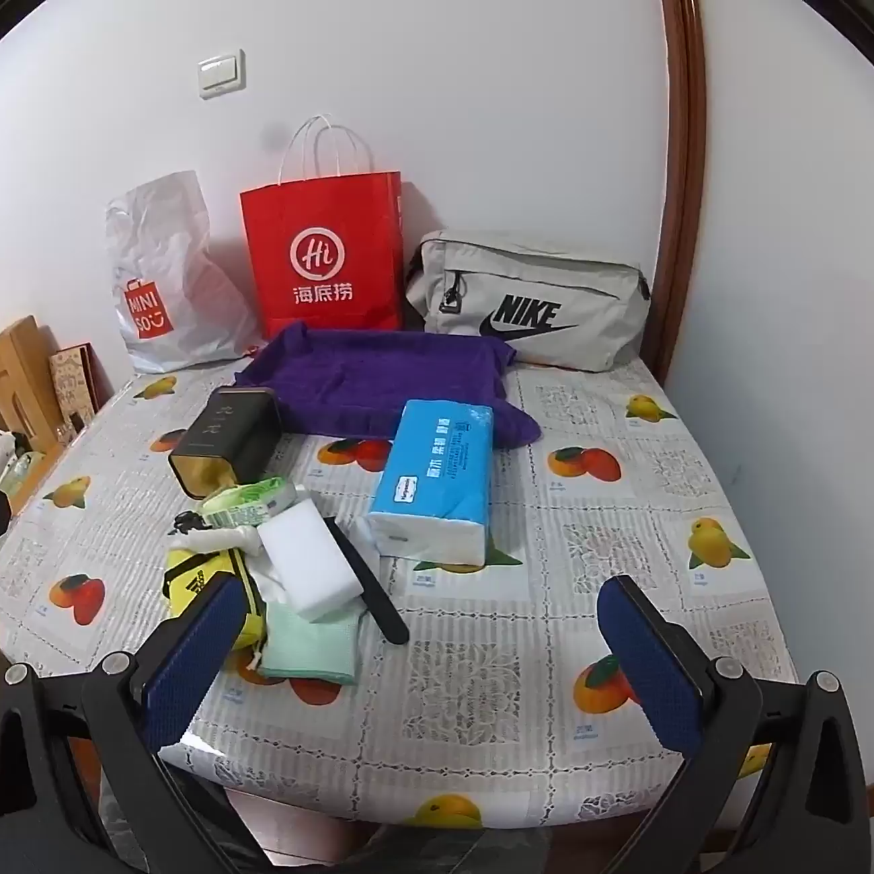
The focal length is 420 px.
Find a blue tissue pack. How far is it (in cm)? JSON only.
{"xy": [431, 502], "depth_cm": 31.2}
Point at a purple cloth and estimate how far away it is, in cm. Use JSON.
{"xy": [337, 384], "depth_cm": 54.7}
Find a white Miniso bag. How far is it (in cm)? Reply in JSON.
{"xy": [180, 310], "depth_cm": 52.2}
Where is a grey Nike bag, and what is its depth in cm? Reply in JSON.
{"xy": [569, 308], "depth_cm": 54.1}
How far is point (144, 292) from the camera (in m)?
0.489
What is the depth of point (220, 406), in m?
0.411
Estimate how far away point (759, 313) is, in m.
0.429
